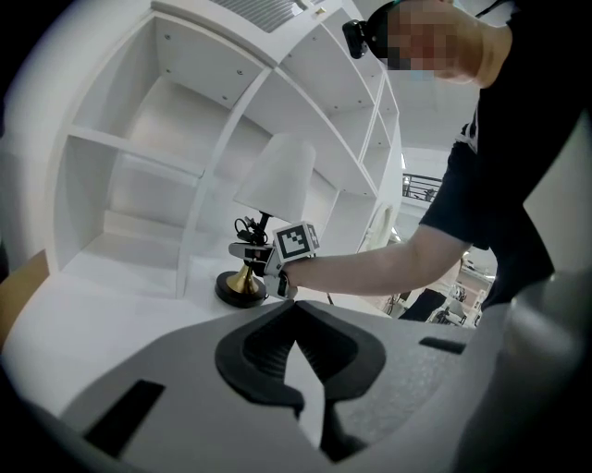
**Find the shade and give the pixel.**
(278, 180)

